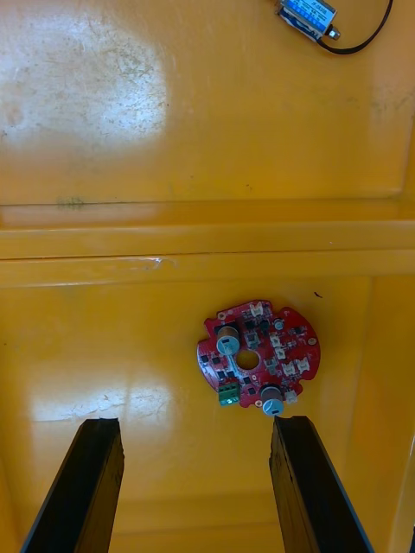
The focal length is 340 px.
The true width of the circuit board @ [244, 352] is 9.2 cm.
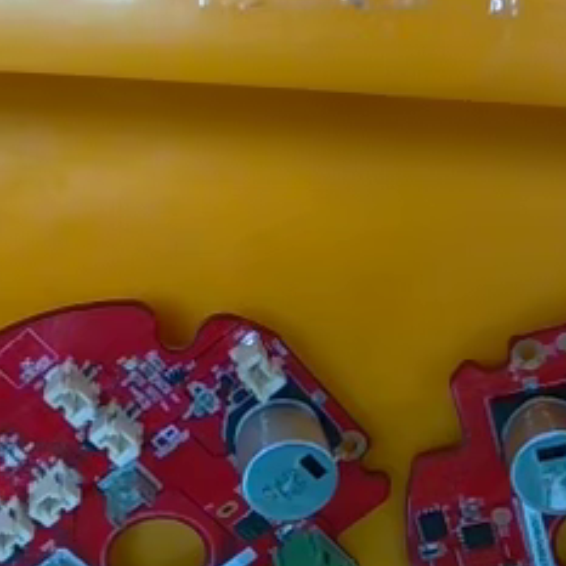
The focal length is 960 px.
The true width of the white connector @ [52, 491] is 1.1 cm.
